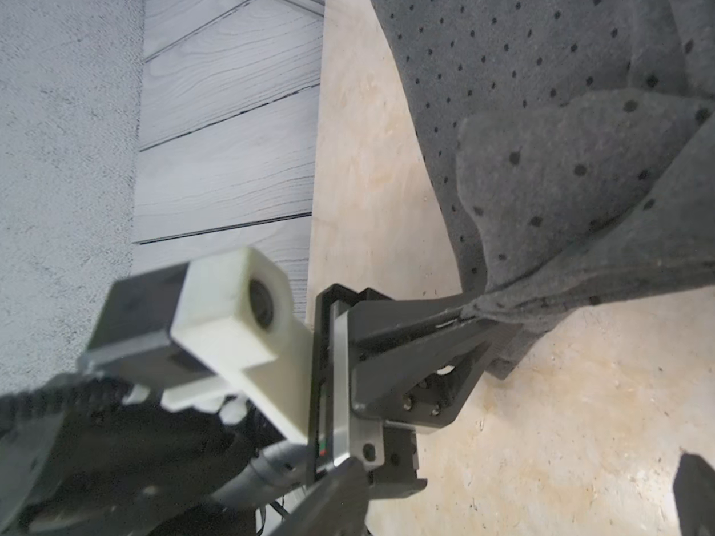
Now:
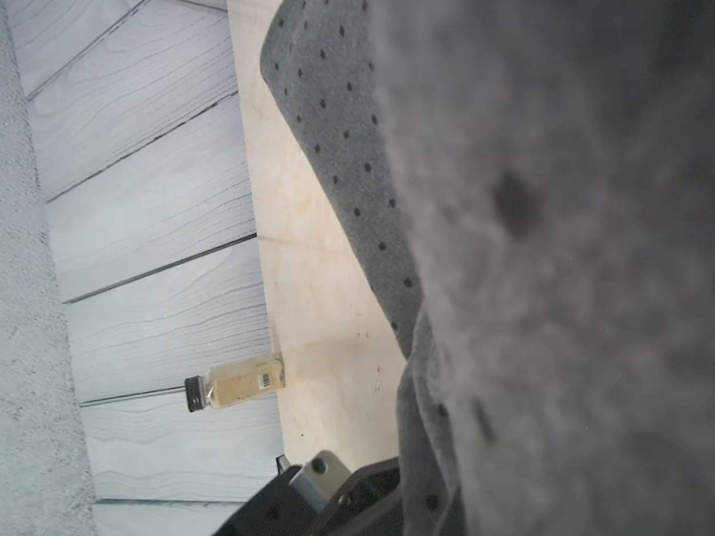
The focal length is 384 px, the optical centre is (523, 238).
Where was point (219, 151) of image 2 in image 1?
[291, 133]
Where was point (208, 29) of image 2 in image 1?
[303, 28]
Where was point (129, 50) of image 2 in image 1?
[235, 34]
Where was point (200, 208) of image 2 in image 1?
[265, 180]
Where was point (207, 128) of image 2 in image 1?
[285, 111]
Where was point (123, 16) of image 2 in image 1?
[236, 5]
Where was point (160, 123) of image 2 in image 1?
[248, 100]
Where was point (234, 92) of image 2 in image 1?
[315, 84]
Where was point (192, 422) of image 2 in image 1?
hidden
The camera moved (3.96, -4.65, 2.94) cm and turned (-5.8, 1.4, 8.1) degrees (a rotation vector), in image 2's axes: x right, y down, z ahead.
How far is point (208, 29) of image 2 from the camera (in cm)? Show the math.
Match in image 1: (303, 28)
Lens distortion: small, but non-square pixels can throw off triangulation
Depth by eye ≈ 59.4 cm
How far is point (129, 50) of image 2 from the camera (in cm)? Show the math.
Match in image 1: (235, 34)
Lens distortion: small, but non-square pixels can throw off triangulation
Depth by eye ≈ 54.5 cm
